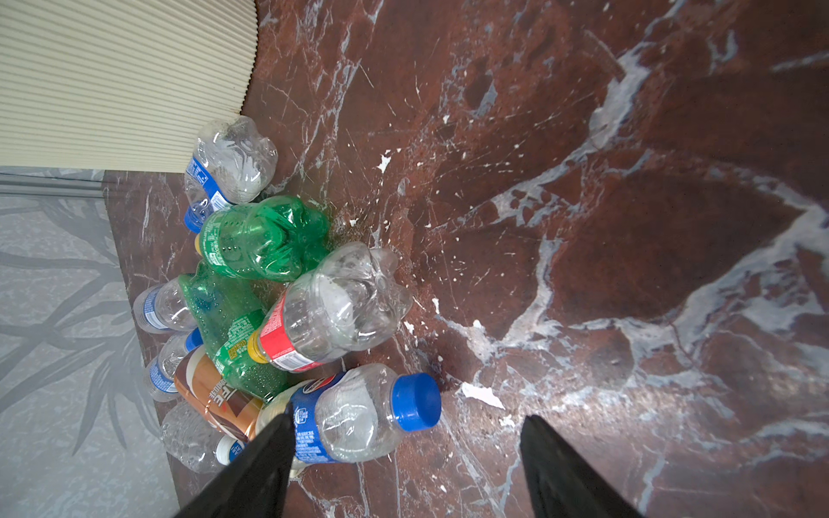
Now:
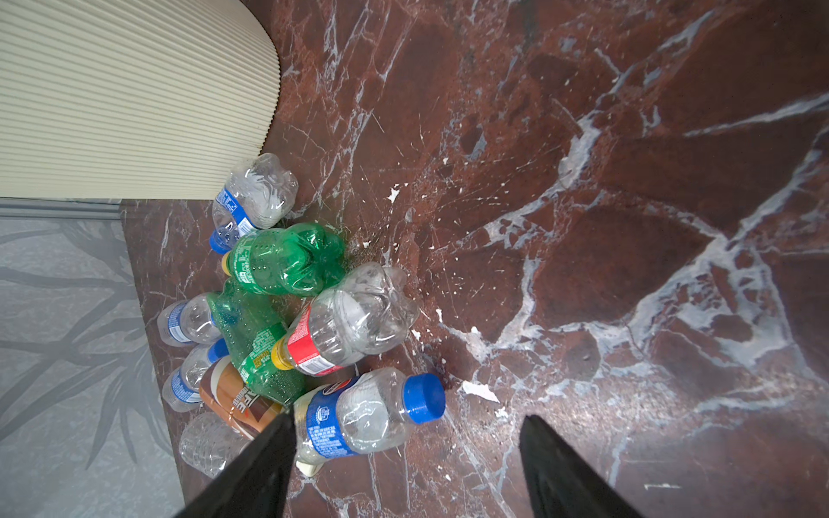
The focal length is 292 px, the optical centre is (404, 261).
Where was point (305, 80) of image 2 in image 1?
[284, 29]
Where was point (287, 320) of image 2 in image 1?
[268, 307]
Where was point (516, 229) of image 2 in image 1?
[531, 203]
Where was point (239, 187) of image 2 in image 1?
[208, 154]
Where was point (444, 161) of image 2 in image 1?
[445, 119]
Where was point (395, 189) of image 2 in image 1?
[386, 156]
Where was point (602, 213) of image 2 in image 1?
[647, 179]
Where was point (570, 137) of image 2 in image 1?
[607, 80]
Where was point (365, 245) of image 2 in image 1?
[352, 223]
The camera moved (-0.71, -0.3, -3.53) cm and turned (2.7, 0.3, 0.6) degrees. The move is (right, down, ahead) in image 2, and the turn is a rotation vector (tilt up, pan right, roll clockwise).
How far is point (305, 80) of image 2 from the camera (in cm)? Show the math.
Match in image 1: (284, 29)
Lens distortion: small, but non-square pixels can throw off triangulation
Depth by eye: about 29.5 cm
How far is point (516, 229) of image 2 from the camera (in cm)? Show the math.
Match in image 1: (531, 203)
Lens distortion: small
Without the rotation = (531, 203) rotated by (-2.7, -0.3, -0.6) degrees = (528, 216)
Disparity in y = 216 - 229 = -13 px
Pixels from centre = 216 - 261 = -45 px
Depth = (focal length * move down - pixels from centre * move ahead) / disparity = (292 * (-0.3) - (-45) * (-3.53)) / (-13) = (-87.6 - 158.85) / (-13) = -246.45 / (-13) = 19.0 cm
